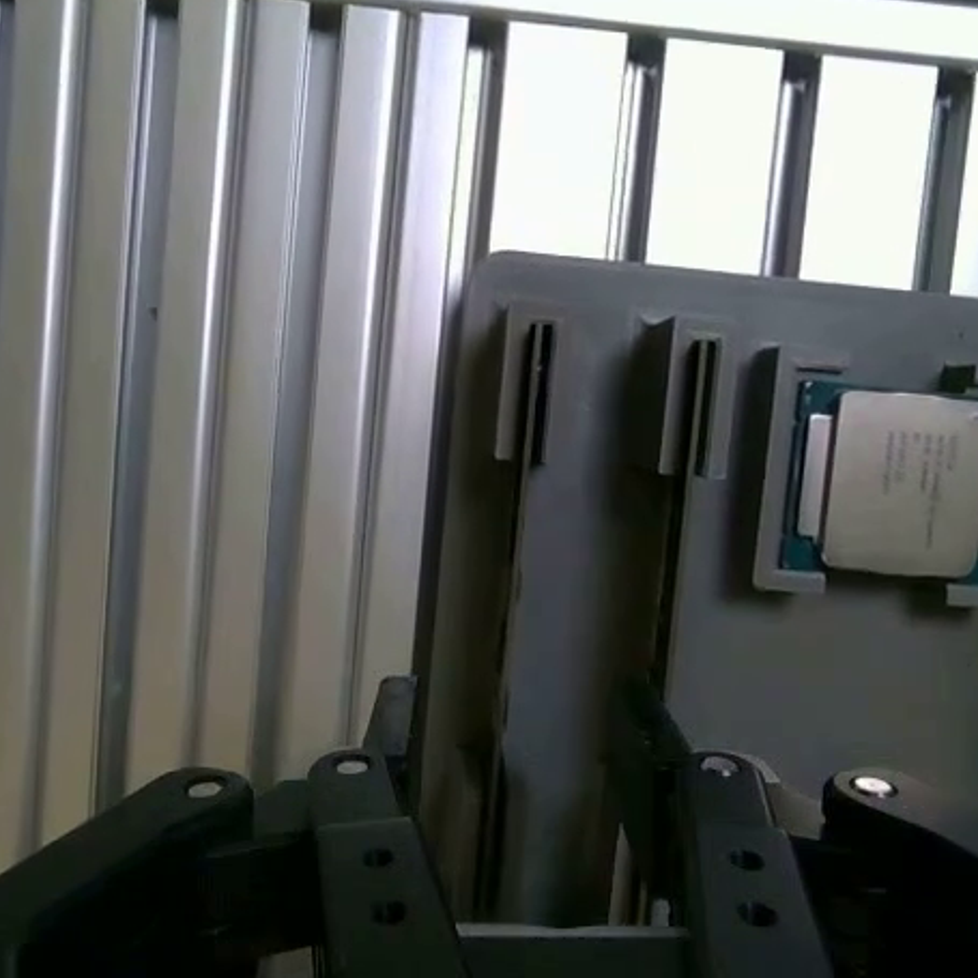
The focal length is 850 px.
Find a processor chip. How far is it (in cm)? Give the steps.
Location: (912, 452)
Edges: (898, 571), (920, 394)
Size in the image = √((920 − 898)² + (571 − 394)²) = 178 px
Real size ≈ 4.2 cm
Distance from the camera = focal length × real size ÷ size in the image = 850 × 4.2 ÷ 178 = 20.1 cm
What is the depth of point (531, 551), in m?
0.21
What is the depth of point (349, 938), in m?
0.07
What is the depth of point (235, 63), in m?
0.21
